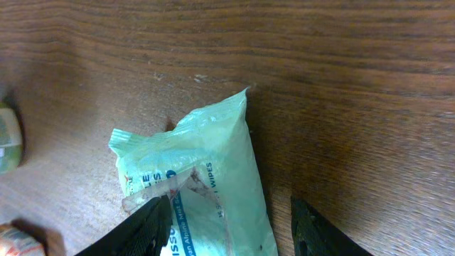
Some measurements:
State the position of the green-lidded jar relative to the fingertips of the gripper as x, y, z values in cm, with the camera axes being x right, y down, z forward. -18.3, -2.3, 10.1
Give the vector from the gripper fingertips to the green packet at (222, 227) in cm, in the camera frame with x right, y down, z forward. -0.1, 0.4, -0.5
